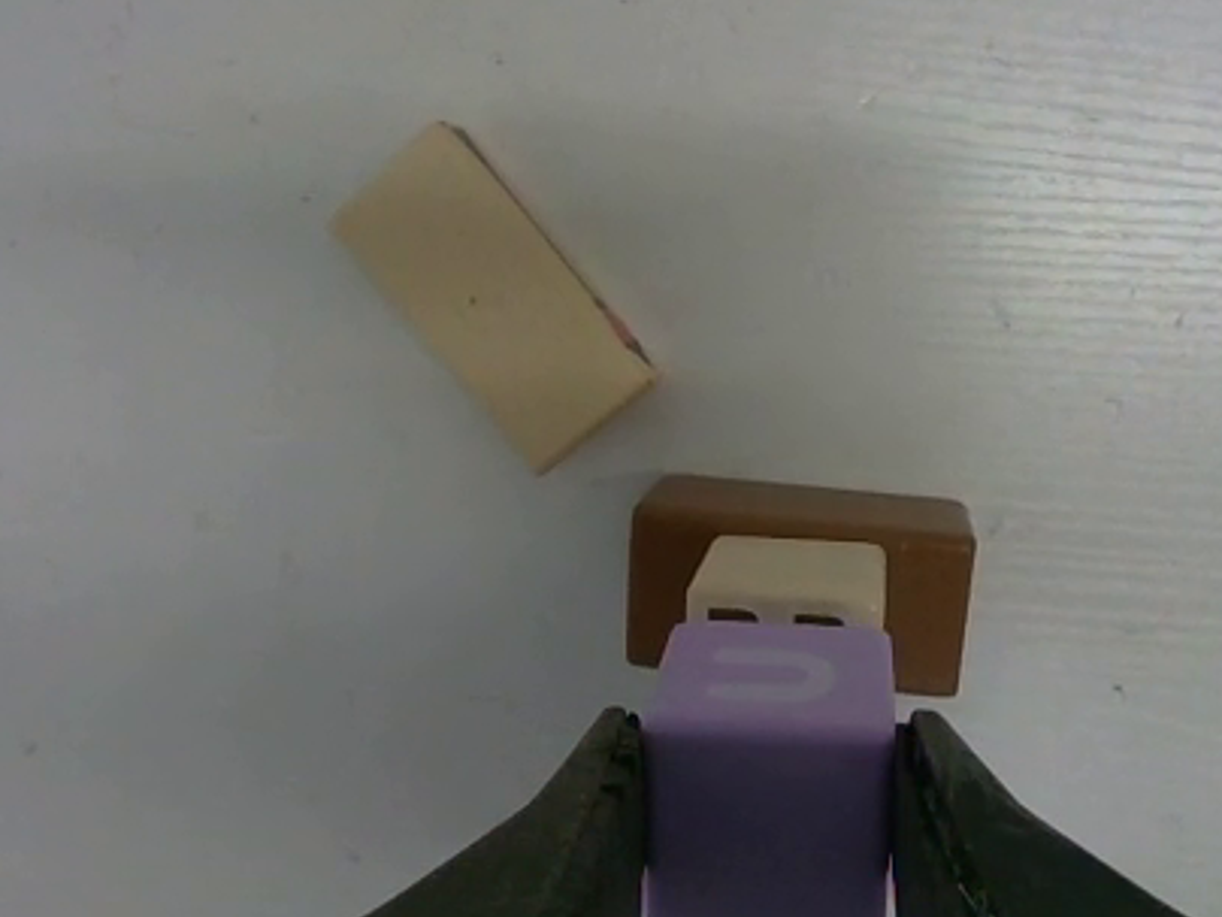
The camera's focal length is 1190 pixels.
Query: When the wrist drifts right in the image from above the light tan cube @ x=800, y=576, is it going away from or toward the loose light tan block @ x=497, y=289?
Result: away from
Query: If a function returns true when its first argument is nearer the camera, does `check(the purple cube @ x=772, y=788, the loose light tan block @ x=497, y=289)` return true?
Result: yes
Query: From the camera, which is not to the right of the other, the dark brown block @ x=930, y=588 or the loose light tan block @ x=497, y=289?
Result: the loose light tan block
